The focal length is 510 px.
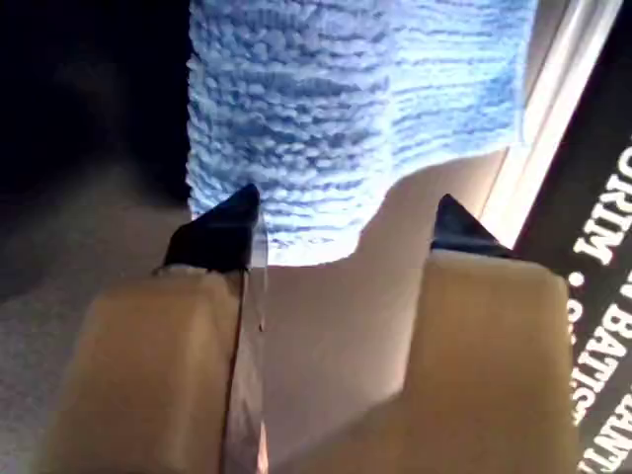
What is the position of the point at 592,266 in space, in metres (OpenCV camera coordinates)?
(0.216, 0.007, 0.402)

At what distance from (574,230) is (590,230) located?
1.2 cm

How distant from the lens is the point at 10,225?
11.4 centimetres

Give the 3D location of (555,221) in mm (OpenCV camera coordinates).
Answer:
(188, -29, 408)

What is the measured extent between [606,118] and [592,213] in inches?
2.86

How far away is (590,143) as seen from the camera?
373 millimetres

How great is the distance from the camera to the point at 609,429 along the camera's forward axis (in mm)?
438

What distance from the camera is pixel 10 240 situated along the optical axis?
11.6 centimetres

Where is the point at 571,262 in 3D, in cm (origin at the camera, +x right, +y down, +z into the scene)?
(20.3, 0.4, 41.1)

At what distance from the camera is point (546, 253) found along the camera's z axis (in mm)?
421

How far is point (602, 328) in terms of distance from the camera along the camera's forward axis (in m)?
0.41

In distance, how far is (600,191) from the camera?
1.249ft

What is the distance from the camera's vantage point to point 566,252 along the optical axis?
0.41 metres

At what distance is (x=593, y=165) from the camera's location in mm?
377
